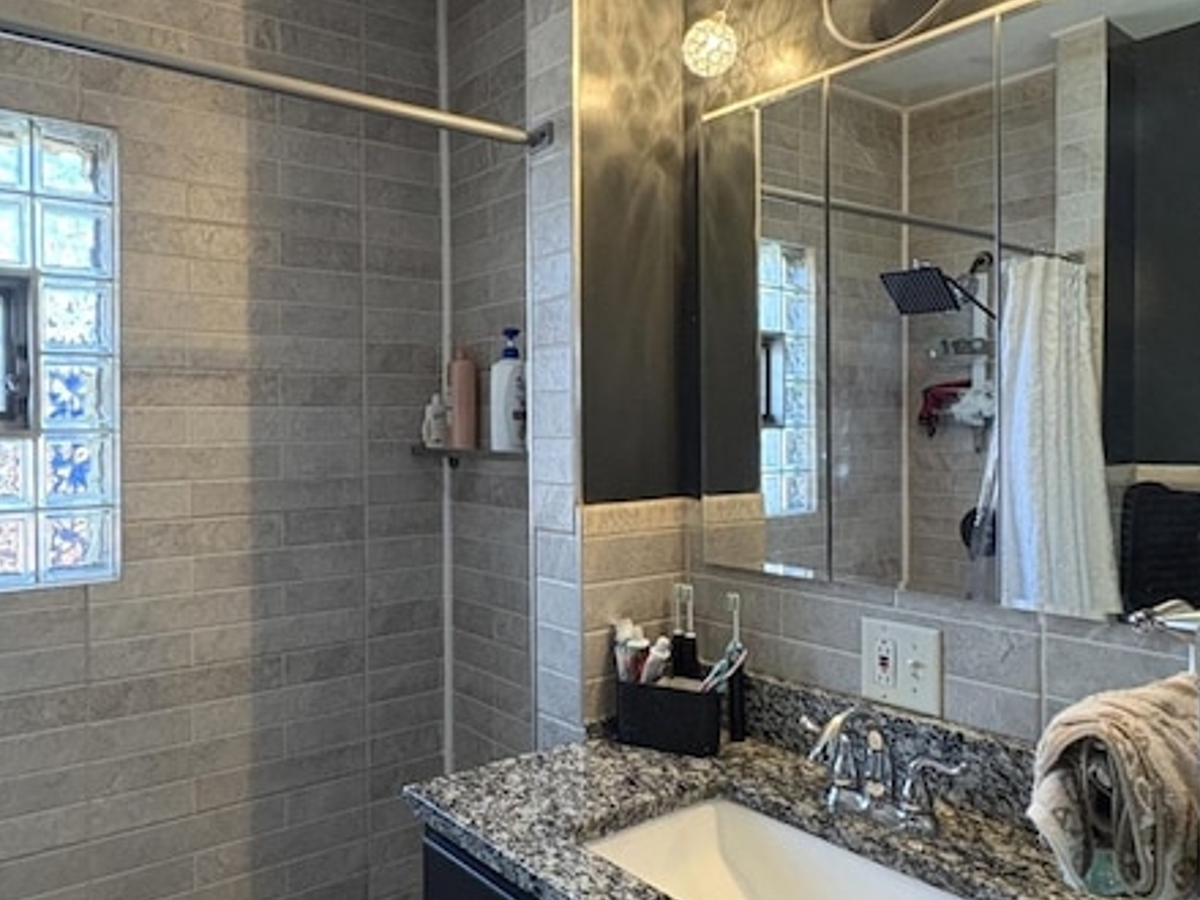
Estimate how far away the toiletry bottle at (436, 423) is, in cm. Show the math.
Edge pixels: (436, 391), (434, 448)
Real size ≈ 14.1 cm
Size in pixels = √((436 - 434)² + (448 - 391)²) = 57 px
Focal length ≈ 900 px
Depth = focal length · real size / size in pixels = 900 · 14.1 / 57 = 222.6 cm
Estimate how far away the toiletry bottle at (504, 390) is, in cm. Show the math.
Edge pixels: (506, 326), (506, 453)
Real size ≈ 28.1 cm
Size in pixels = 453 - 326 = 127 px
Depth = focal length · real size / size in pixels = 900 · 28.1 / 127 = 199.1 cm
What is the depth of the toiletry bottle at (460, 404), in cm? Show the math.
Edge pixels: (462, 347), (462, 450)
Real size ≈ 24.8 cm
Size in pixels = 450 - 347 = 103 px
Depth = focal length · real size / size in pixels = 900 · 24.8 / 103 = 216.7 cm
